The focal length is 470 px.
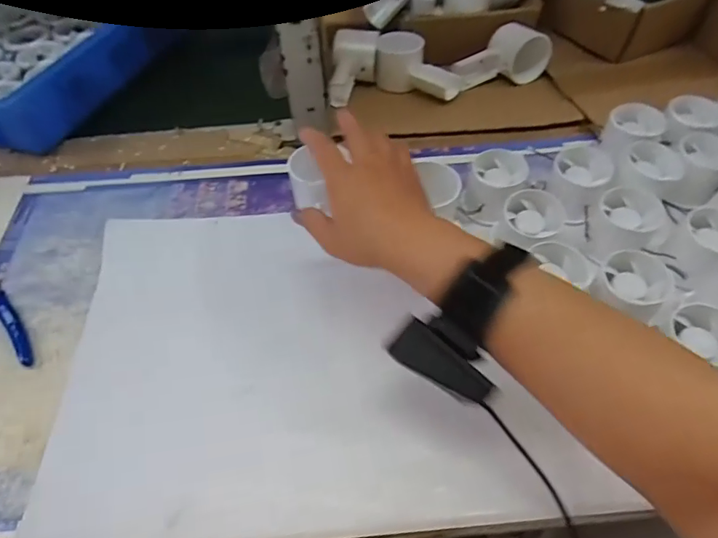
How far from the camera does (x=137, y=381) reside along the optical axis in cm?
37.0

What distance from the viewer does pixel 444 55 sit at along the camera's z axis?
58.6 centimetres

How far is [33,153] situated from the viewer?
534 millimetres

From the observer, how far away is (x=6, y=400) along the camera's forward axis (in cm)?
37.0

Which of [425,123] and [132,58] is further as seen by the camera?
[132,58]

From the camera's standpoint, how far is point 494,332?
0.914ft

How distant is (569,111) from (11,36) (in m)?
0.714

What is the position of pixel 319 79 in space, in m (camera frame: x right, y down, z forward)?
(-0.041, -0.198, 0.491)

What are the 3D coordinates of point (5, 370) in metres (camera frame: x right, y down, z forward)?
(-0.290, 0.083, 0.385)

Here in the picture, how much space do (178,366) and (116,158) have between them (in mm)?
293

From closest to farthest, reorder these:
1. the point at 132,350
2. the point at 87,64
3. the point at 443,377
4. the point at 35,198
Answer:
the point at 443,377 < the point at 132,350 < the point at 35,198 < the point at 87,64

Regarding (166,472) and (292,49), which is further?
(292,49)

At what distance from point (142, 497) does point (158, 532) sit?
0.027m

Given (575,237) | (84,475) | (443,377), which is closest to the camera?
(443,377)

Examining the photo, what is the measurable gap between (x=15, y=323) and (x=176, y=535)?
9.31 inches

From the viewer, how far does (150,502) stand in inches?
12.86

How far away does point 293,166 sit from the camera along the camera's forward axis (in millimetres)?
442

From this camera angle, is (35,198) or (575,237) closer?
(575,237)

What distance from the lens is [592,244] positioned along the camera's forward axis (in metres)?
0.422

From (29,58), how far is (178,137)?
0.736ft

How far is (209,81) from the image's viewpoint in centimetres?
79.4

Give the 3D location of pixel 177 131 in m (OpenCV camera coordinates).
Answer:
(-0.217, -0.166, 0.565)

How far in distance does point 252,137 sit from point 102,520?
0.403m
